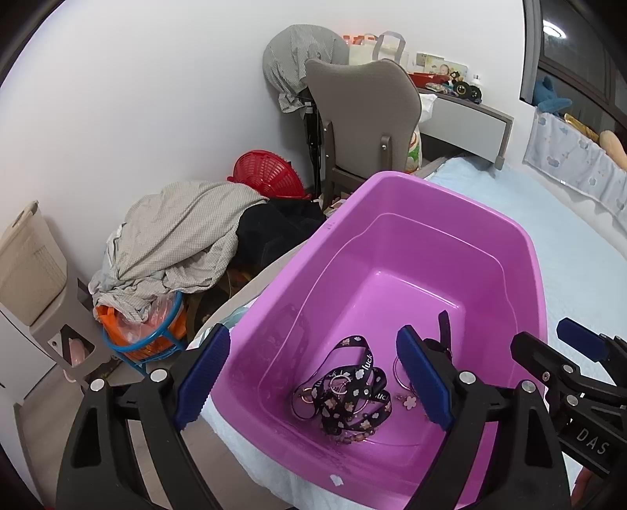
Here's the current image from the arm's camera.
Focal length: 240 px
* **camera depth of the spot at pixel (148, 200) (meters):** 0.757
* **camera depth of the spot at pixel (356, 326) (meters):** 0.357
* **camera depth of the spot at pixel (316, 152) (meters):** 1.093
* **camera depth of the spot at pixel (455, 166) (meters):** 0.748
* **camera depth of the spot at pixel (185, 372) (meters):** 0.072
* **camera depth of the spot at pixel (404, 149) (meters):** 0.704
